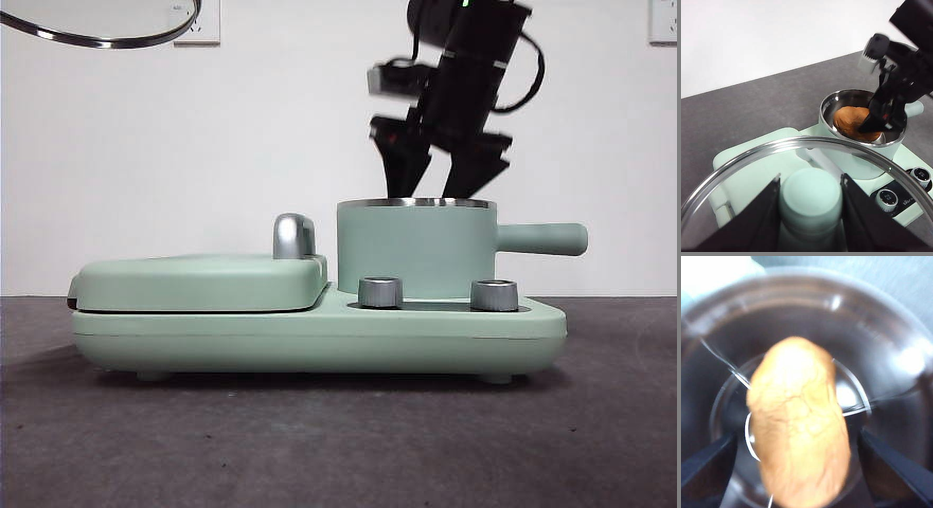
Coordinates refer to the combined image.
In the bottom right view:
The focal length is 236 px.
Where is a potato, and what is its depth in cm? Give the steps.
Location: (800, 447)
Opposite edges: (752, 432), (842, 415)
Size in the image = √((842 − 752)² + (432 − 415)²) = 92 px
True size ≈ 4.5 cm
Depth = focal length × true size / size in the image = 236 × 4.5 / 92 = 11.5 cm
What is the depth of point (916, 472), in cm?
8.1
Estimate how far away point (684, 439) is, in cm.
13.4
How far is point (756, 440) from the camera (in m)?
0.114
